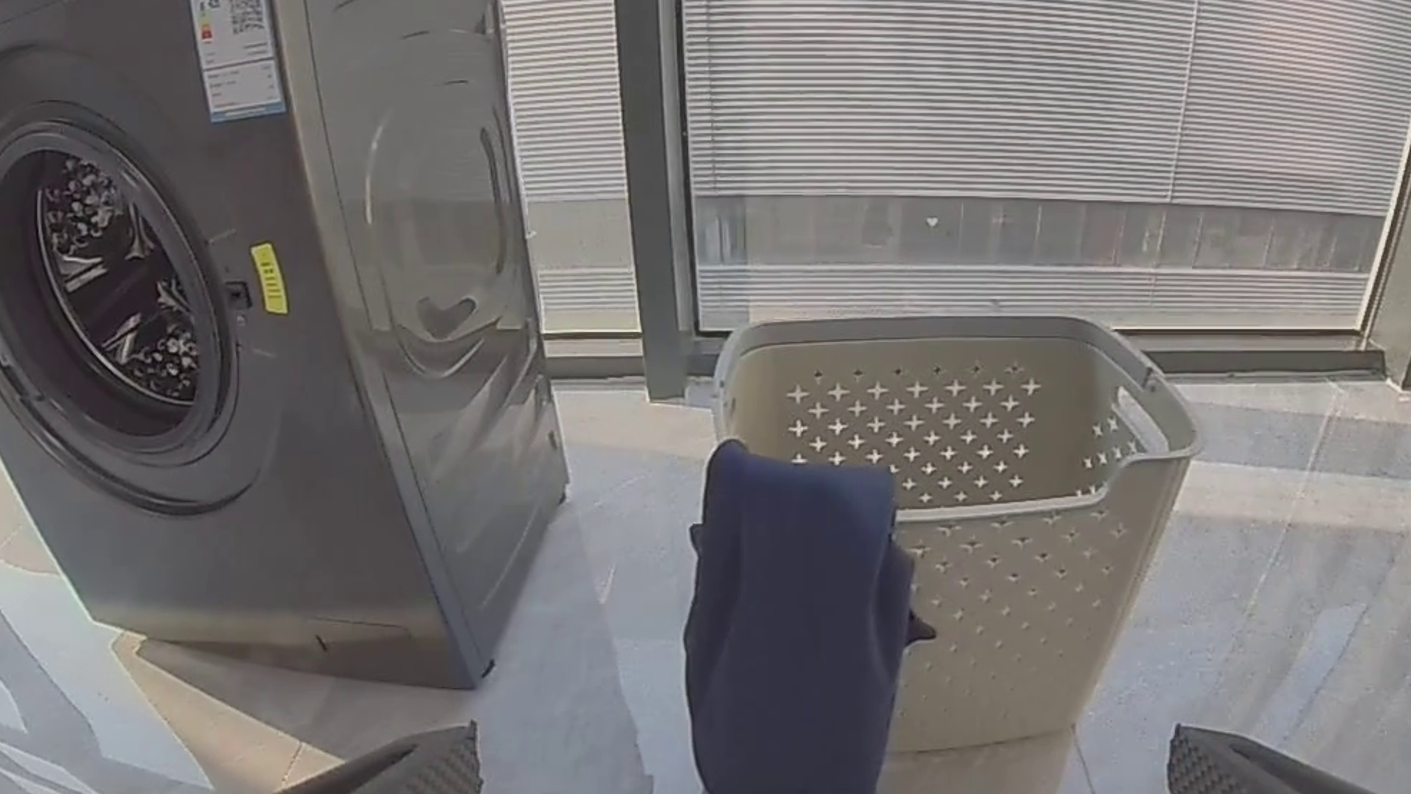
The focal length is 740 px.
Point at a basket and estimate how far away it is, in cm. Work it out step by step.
Position in the image: (1036, 444)
Edge pixels: (958, 316), (958, 746)
Span in the image = 746 - 316 = 430 px
Physical span ≈ 41.8 cm
Depth = focal length * physical span / span in the image = 740 * 41.8 / 430 = 71.9 cm
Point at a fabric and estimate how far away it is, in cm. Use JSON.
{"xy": [797, 604], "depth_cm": 49.5}
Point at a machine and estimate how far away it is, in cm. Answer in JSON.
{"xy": [196, 245], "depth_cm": 47.7}
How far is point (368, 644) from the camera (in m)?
0.673
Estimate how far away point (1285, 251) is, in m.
1.355
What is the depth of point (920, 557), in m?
0.536
